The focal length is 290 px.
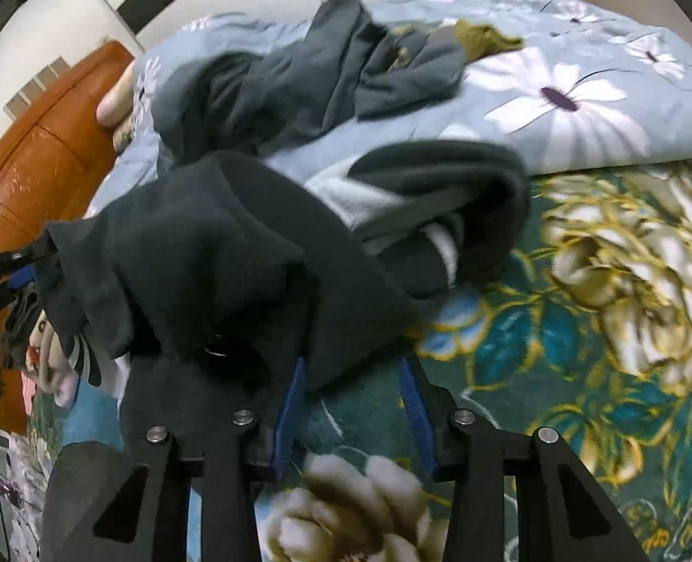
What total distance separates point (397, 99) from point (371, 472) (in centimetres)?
30.1

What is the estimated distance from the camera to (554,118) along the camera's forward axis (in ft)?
0.59

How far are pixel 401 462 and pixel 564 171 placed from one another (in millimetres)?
283

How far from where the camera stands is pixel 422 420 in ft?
0.23

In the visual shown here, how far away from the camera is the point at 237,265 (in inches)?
5.10

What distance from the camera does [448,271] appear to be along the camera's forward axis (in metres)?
0.17

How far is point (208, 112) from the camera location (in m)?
0.25

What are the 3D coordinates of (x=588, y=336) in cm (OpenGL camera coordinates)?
(16.5, -3.7, -14.5)

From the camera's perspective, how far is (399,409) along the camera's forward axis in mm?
177

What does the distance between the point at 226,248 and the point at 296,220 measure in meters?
0.04

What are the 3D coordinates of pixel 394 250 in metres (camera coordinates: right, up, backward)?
(0.028, 0.018, -0.167)

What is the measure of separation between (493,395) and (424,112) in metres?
0.24

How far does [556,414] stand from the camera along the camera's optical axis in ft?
0.44

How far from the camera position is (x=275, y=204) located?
140 millimetres

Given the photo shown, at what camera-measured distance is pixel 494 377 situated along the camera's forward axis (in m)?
0.16

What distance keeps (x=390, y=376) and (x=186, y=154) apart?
0.31m

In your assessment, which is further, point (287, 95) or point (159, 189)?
point (287, 95)

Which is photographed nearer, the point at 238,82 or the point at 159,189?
the point at 159,189

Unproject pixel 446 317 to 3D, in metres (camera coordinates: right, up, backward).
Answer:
(0.071, -0.025, -0.195)

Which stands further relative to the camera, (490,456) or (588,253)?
(588,253)

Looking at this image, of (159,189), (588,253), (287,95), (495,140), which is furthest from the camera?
(287,95)

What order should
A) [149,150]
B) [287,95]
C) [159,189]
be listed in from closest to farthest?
[159,189] → [287,95] → [149,150]

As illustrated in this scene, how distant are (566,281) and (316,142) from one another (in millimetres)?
257
